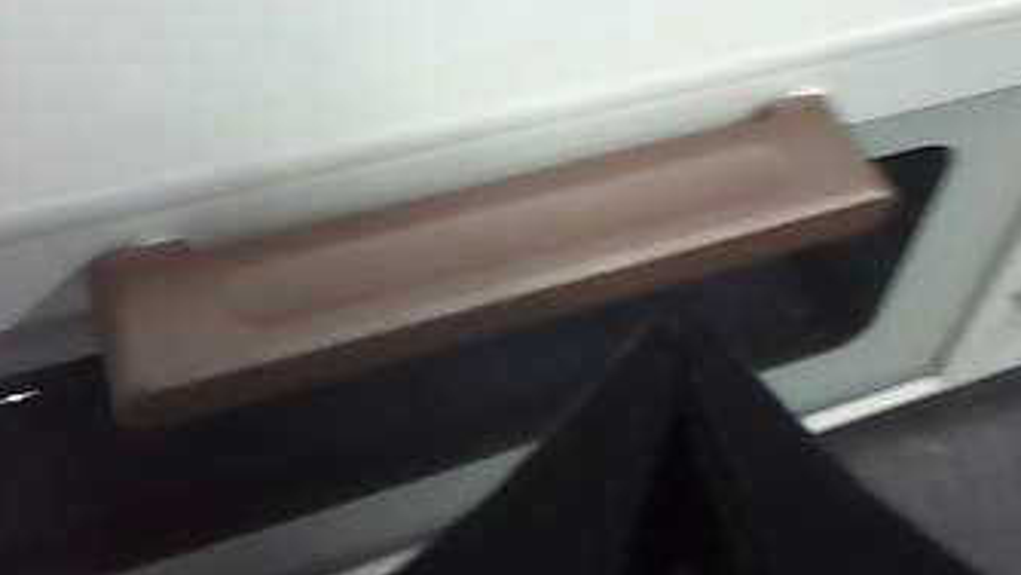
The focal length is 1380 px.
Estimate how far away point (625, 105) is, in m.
0.24
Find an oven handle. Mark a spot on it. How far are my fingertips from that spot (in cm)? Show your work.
Where the fingertips would meet: at (689, 424), depth ≈ 12.3 cm
Oven handle: at (487, 258), depth ≈ 22.7 cm
Ahead = object depth - fingertip depth = 22.7 - 12.3 = 10.4 cm
Right of the fingertips ≈ -3.2 cm
Down from the fingertips ≈ -0.2 cm
Straight-line distance = sqrt(ahead^2 + right^2 + down^2) = sqrt(10.4^2 + (-3.2)^2 + (-0.2)^2) = 10.9 cm
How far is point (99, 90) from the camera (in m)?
0.22
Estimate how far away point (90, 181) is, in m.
0.21
